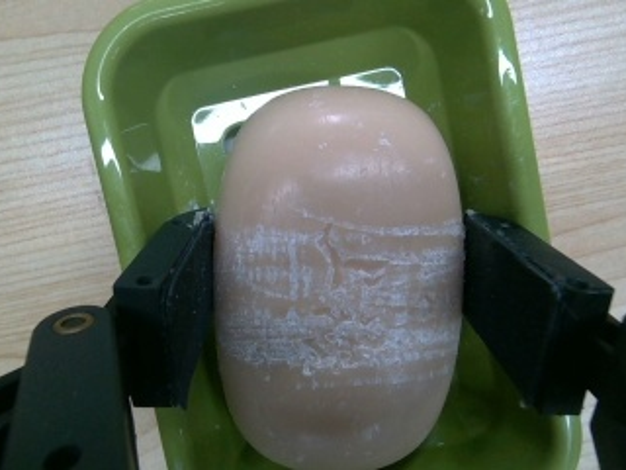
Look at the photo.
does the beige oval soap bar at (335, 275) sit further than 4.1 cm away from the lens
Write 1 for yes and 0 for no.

1

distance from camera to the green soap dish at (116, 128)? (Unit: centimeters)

It's about 9.3 cm away.

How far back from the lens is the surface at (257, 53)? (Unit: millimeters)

It's 114 mm away.

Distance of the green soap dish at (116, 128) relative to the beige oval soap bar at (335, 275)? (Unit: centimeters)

approx 6.0 cm

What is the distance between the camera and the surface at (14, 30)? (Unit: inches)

4.7 in from the camera.

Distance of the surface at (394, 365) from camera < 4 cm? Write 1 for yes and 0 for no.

0

